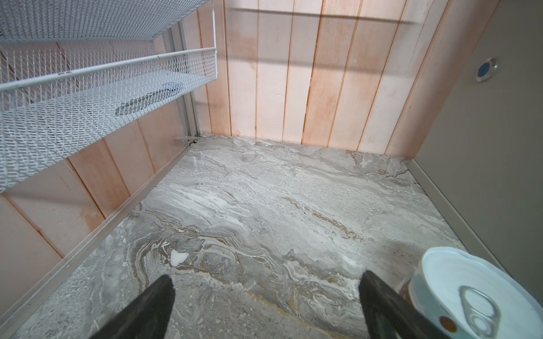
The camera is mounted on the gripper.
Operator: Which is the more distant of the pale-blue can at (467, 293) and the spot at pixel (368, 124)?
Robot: The spot at pixel (368, 124)
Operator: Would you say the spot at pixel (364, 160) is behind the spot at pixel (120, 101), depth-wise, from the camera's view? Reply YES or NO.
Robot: YES
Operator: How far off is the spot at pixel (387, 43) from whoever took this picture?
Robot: Roughly 35.8 cm
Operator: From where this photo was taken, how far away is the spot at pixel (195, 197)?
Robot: Roughly 30.0 cm
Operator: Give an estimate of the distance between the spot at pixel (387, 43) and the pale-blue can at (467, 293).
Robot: Roughly 39.0 cm
